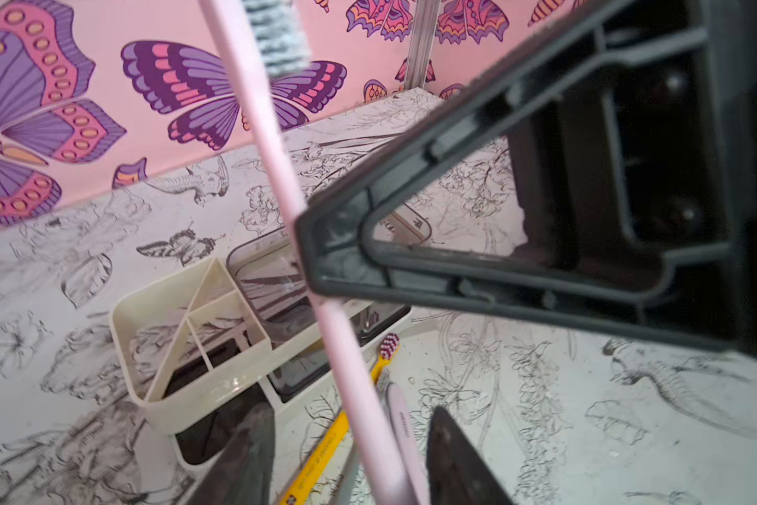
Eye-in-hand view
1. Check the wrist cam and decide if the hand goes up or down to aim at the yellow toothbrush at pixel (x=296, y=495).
down
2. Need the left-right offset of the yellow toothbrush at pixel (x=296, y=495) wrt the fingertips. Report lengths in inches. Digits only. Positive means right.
-1.5
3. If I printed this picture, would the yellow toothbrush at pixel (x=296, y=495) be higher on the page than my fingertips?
no
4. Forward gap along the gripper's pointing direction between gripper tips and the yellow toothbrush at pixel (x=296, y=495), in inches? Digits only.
2.9
